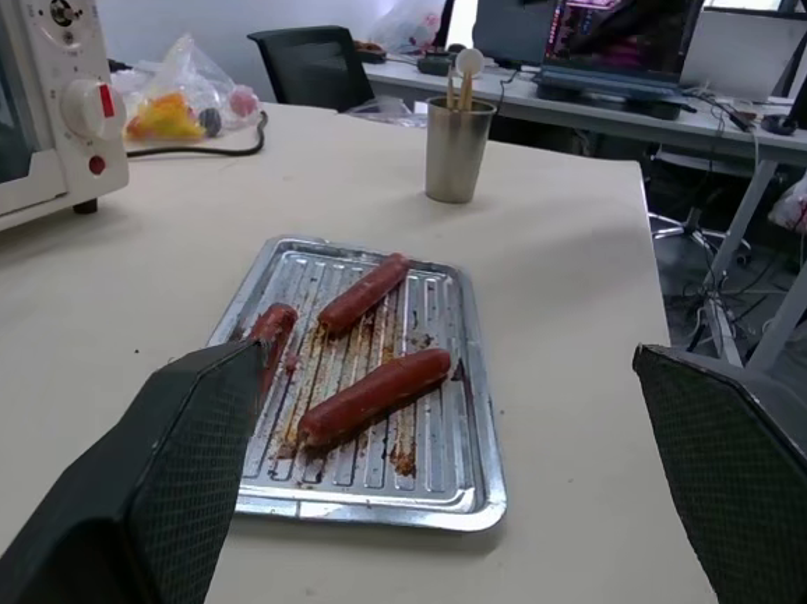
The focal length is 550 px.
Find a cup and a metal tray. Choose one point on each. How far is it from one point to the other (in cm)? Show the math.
Cup: at (458, 133), depth ≈ 50.6 cm
Metal tray: at (423, 467), depth ≈ 23.1 cm
Difference in the image plane ≈ 24.1 cm
Depth difference = 50.6 - 23.1 = 27.5 cm
Straight-line distance = √(difference in the image plane² + depth difference²) = √(24.1² + 27.5²) = 36.6 cm
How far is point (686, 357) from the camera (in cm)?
9.0
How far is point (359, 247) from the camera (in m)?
0.397
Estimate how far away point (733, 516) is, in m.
0.073
